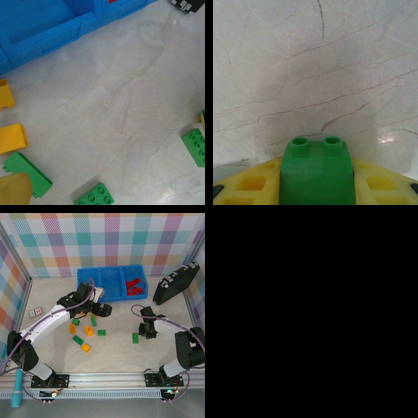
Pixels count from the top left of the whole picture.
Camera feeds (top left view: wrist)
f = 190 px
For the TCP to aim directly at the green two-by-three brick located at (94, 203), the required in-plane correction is four centimetres left and sixteen centimetres down.
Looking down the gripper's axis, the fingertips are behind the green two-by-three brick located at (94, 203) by eleven centimetres.
